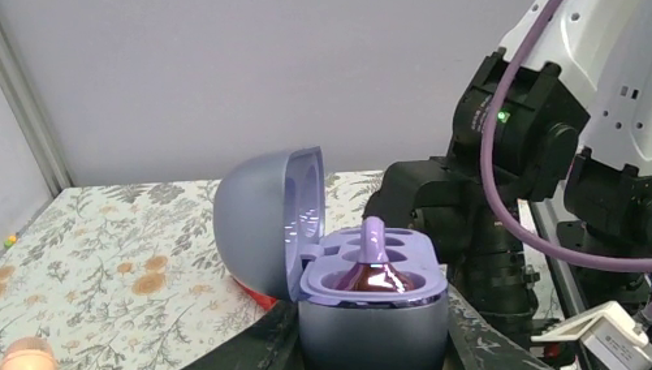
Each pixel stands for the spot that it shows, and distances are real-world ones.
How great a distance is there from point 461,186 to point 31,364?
431mm

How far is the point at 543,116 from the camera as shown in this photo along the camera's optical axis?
35.4cm

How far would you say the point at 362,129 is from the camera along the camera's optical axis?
2.814ft

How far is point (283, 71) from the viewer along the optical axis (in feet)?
2.707

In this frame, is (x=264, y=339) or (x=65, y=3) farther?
(x=65, y=3)

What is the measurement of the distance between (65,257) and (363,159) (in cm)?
43.8

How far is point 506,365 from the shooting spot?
85mm

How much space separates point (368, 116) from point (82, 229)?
43.7cm

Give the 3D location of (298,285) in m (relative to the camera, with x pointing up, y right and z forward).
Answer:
(-0.020, -0.005, 0.112)

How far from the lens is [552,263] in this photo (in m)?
0.609

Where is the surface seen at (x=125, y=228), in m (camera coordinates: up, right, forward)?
(-0.062, -0.275, 0.803)

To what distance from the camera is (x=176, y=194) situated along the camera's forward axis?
86.7 cm

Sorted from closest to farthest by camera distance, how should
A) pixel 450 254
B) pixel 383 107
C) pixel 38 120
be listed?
pixel 450 254 < pixel 383 107 < pixel 38 120

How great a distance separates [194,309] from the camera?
63.4 cm

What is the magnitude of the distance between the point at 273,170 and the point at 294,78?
719 millimetres

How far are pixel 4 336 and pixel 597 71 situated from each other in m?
0.649

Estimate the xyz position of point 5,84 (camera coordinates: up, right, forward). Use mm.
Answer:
(143, -456, 860)

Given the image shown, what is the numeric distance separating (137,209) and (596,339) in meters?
0.677

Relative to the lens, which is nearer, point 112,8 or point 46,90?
point 112,8

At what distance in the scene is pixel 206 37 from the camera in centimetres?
81.4

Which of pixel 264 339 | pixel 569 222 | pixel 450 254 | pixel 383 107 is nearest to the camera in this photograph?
pixel 264 339

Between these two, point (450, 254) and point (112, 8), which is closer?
point (450, 254)

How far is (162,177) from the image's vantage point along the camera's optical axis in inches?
36.98
